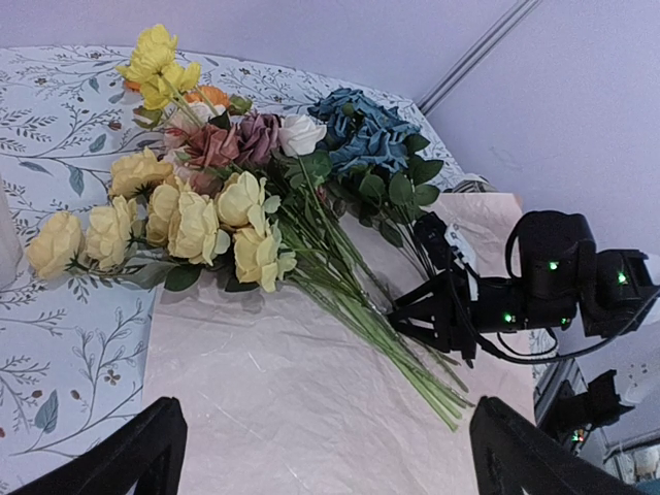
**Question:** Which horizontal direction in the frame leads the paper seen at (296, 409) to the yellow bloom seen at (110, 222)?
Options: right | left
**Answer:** left

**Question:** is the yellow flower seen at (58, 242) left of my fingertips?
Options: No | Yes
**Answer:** Yes

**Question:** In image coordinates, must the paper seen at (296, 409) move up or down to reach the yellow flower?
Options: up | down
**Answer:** up

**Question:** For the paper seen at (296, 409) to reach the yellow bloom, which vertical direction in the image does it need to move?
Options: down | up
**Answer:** up

